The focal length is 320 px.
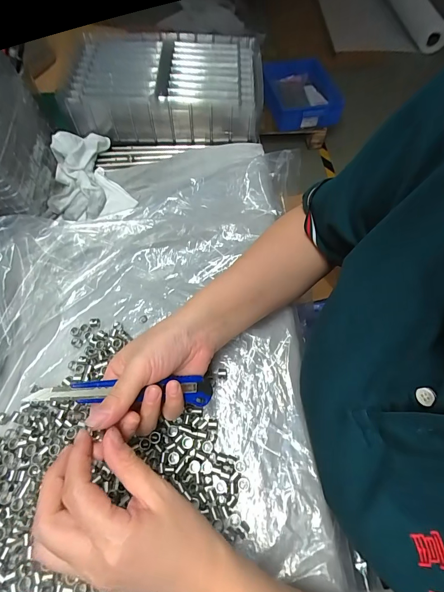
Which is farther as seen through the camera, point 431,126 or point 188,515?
point 188,515

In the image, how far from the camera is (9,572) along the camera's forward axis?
26.0 cm

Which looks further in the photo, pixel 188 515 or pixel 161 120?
pixel 161 120

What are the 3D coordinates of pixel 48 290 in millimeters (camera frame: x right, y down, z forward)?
(-203, -6, 377)

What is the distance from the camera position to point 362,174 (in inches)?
10.00

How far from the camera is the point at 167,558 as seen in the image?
0.197 m

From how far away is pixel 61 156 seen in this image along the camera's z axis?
0.450 metres

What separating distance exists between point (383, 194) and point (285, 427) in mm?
221

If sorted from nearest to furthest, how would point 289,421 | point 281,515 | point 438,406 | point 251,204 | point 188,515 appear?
1. point 438,406
2. point 188,515
3. point 281,515
4. point 289,421
5. point 251,204

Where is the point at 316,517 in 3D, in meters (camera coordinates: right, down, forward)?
(0.081, 0.190, 0.276)

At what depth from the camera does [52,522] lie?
194mm

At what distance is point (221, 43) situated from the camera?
530mm

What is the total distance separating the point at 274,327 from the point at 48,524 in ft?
0.823

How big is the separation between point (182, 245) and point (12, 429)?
0.868 feet

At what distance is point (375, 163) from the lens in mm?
237

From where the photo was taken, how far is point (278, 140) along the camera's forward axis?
1677mm

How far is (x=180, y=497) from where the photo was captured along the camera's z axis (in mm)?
223

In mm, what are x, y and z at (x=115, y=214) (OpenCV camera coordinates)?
(-140, -108, 423)

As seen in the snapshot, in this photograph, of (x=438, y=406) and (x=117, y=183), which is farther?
(x=117, y=183)

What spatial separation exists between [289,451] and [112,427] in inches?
6.52

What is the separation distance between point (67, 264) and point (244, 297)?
22.6 centimetres

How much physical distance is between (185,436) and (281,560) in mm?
125

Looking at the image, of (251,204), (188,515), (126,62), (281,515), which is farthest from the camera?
(126,62)
